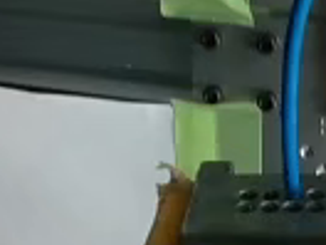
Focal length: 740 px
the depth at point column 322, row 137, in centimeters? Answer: It's roughly 36.0 cm from the lens.
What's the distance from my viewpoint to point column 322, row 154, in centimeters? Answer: Approximately 36.3 cm.
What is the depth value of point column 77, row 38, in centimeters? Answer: 42.2 cm.
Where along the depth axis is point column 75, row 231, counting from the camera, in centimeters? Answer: That's 46.3 cm.
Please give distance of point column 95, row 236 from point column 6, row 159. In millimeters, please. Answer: Estimated: 70 mm.
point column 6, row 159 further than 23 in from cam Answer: no
